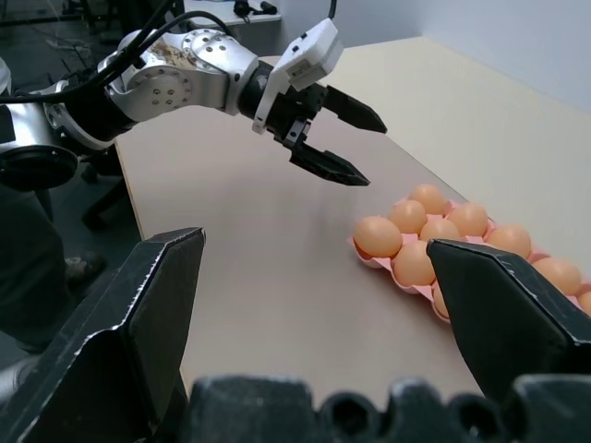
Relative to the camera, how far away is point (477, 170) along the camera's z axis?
51.0 centimetres

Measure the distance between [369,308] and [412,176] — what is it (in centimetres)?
22.5

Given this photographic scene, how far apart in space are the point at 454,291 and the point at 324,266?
286 mm

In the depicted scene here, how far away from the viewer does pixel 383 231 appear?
0.358 meters

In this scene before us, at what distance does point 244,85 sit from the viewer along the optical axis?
1.042 ft

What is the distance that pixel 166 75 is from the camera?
0.985 feet

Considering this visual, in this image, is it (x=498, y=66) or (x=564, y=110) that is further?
(x=498, y=66)

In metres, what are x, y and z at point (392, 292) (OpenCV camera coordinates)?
(0.100, 0.070, 0.357)

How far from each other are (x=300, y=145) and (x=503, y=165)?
0.355 m

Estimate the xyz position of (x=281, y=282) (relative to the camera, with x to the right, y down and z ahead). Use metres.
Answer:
(-0.009, 0.061, 0.357)

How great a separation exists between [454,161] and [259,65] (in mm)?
335

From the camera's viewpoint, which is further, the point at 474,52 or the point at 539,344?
the point at 474,52

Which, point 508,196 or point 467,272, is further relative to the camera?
point 508,196

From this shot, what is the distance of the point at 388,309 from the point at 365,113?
194mm

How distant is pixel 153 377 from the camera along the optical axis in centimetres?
6.5

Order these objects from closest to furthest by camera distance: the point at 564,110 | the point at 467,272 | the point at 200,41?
the point at 467,272 → the point at 200,41 → the point at 564,110

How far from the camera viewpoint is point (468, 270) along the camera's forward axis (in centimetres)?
8.4

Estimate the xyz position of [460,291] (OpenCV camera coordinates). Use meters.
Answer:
(0.041, 0.017, 0.088)

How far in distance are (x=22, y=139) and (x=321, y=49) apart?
25.1 centimetres

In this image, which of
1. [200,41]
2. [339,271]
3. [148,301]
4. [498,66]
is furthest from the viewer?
[498,66]

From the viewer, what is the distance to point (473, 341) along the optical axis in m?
0.082

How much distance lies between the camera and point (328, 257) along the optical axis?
0.384m

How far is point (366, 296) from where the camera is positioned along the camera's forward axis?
0.351m
